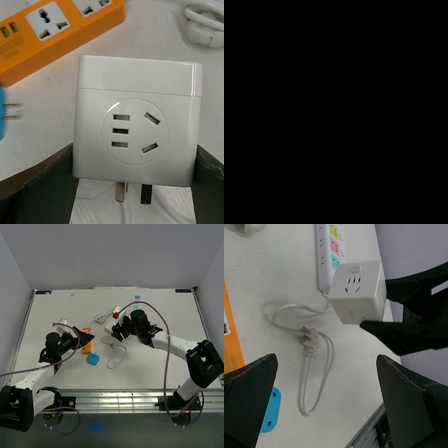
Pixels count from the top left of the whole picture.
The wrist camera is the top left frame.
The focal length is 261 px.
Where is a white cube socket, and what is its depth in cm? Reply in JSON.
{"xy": [136, 121], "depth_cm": 11.7}
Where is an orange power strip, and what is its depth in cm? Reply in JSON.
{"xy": [49, 25], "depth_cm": 25.9}
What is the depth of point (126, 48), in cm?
29.3
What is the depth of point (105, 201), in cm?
25.9
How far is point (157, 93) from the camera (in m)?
0.118
